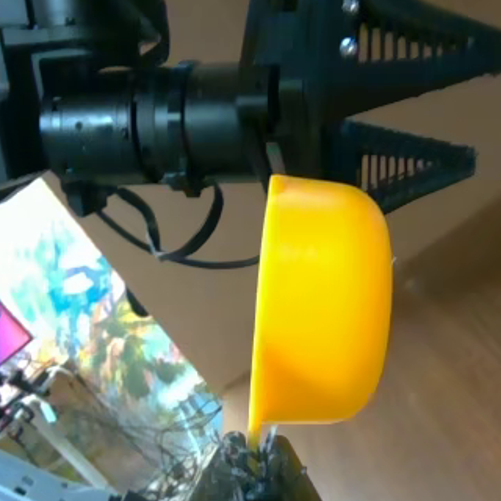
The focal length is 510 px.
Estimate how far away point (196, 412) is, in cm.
247.4
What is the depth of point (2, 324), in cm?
221.5
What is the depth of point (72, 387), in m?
2.255
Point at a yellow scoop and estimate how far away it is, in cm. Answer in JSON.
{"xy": [324, 287], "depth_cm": 10.5}
